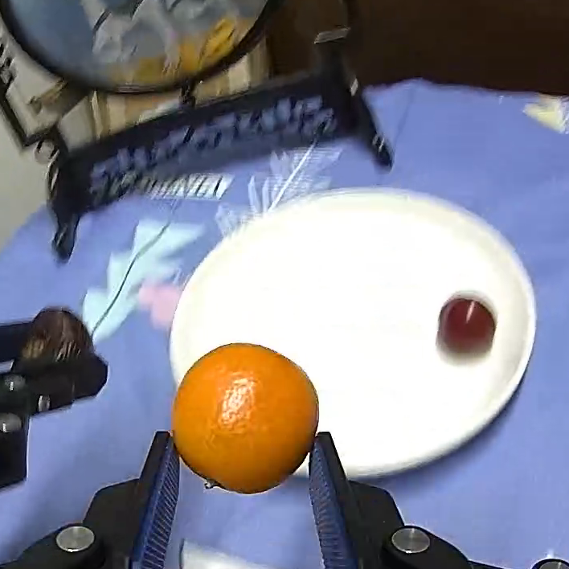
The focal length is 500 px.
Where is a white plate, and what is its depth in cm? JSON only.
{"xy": [337, 280], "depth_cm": 38.8}
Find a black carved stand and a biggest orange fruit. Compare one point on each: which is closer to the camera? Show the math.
Black carved stand: pixel (315, 106), depth: about 52.0 cm
Biggest orange fruit: pixel (243, 418), depth: about 10.6 cm
Depths: 10.6 < 52.0
Answer: biggest orange fruit
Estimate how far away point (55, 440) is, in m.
0.363
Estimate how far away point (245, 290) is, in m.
0.400
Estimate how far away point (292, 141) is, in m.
0.554
